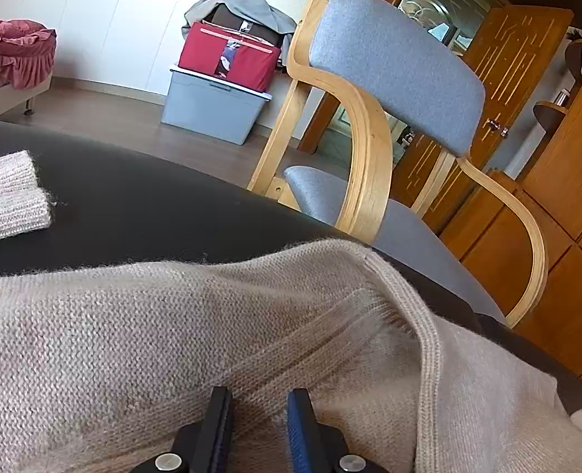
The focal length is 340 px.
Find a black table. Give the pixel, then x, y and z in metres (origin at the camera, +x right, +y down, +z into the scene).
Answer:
[156,204], at (-0.087, -0.024, 0.213)

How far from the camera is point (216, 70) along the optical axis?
1788 mm

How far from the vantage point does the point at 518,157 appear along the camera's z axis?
5.649 ft

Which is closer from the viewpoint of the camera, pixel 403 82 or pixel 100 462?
pixel 100 462

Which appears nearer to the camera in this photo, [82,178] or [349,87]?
[82,178]

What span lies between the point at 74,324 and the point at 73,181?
0.144m

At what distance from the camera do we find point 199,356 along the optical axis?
4.45 inches

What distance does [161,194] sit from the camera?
8.88 inches

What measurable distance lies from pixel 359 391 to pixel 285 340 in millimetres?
39

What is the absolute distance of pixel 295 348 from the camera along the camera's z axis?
13.5 cm

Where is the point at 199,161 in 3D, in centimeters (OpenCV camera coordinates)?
(-45.6, -39.6, 168.3)

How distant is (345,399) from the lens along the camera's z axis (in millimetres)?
126

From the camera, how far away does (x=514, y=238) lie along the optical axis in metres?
1.258

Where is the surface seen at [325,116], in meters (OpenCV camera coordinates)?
(0.266, -0.904, 2.427)

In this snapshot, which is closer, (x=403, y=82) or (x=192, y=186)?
(x=192, y=186)

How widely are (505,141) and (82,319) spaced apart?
7.387 feet

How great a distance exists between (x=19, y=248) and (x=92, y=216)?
50mm

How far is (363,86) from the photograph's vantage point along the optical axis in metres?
0.647
